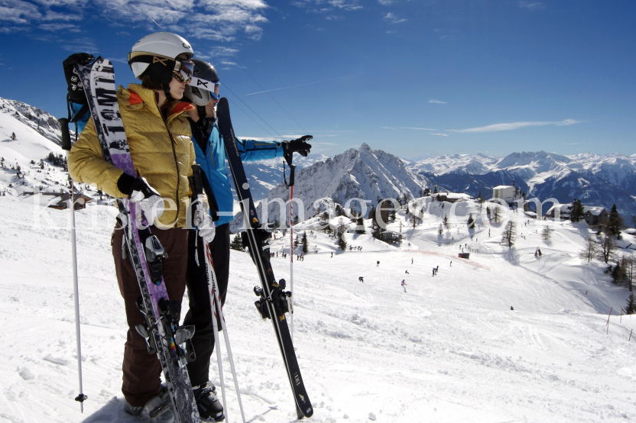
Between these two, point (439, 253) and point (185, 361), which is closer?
point (185, 361)

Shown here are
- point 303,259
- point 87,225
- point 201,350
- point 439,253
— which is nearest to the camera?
point 201,350

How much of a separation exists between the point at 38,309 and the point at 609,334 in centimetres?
2230

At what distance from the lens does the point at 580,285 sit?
46.5m

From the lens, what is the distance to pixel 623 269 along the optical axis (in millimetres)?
50273

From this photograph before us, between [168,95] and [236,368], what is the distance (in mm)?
3322

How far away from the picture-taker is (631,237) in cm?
7800

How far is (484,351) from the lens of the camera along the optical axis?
460 inches

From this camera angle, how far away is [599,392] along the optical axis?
9.32 metres

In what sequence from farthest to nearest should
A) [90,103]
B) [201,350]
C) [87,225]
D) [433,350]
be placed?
1. [87,225]
2. [433,350]
3. [201,350]
4. [90,103]

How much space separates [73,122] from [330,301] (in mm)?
13813

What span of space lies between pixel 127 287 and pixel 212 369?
2217 mm

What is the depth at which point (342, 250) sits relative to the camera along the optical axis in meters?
61.1

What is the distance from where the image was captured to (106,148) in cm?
238

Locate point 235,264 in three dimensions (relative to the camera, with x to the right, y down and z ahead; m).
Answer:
(-4.63, 2.98, 20.00)

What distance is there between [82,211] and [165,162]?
30.1m

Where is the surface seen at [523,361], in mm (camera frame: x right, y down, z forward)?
(6320, 4657, 11564)

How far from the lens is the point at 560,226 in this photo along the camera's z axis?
270 feet

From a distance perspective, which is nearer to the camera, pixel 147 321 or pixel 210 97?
pixel 147 321

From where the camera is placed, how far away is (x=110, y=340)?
4620 millimetres

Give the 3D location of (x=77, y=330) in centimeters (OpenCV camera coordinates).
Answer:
(-190, 95, 274)

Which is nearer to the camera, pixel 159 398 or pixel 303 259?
pixel 159 398

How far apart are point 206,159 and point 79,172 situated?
106cm
